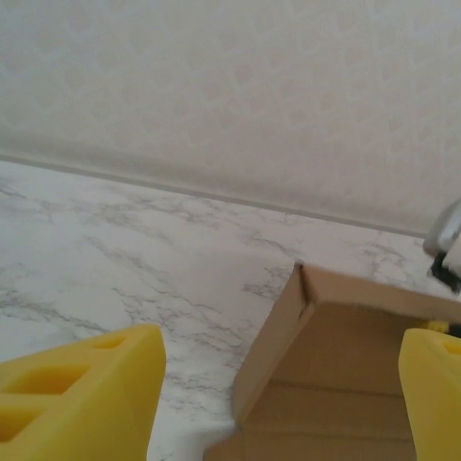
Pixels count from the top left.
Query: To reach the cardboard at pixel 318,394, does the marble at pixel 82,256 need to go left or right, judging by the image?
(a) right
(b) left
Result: a
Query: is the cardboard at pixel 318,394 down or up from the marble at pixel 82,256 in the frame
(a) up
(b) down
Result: b
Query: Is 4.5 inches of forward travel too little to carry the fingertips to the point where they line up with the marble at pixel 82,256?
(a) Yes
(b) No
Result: a
